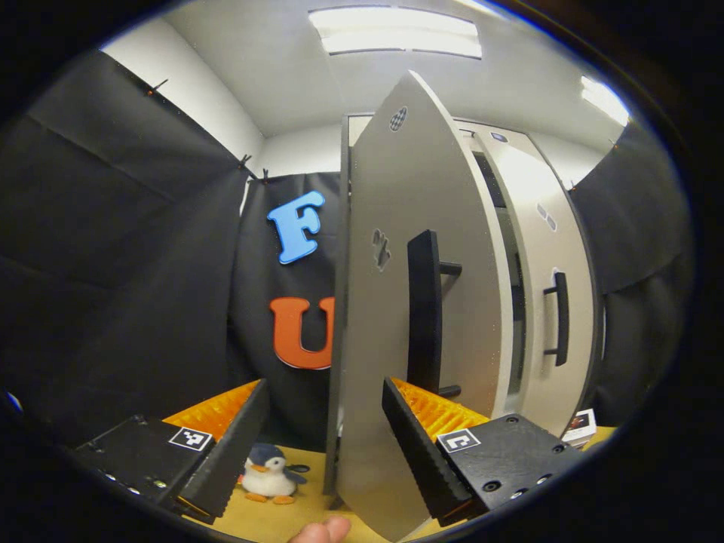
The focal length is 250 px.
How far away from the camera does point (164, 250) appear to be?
19.93 inches

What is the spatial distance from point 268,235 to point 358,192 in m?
0.669

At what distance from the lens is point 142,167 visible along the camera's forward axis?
1.268 ft

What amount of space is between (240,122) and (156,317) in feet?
5.310

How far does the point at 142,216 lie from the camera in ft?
1.392

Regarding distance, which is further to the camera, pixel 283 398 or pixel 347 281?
pixel 283 398

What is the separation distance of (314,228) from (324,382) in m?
0.663

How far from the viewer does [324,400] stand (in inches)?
29.62

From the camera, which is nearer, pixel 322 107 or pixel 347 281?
pixel 347 281

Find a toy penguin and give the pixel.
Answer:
(268, 473)

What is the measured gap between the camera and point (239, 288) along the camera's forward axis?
812 mm

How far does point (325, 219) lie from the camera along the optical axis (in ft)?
3.075

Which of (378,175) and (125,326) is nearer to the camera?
(378,175)

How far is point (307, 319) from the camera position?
83.6cm

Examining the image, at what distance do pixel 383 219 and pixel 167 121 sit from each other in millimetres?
760

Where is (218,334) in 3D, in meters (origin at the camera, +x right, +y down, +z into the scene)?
(-0.484, 0.247, 0.690)

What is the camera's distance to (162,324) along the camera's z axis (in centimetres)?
47.3

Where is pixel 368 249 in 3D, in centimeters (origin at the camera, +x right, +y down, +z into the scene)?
(0.9, -3.3, 31.2)
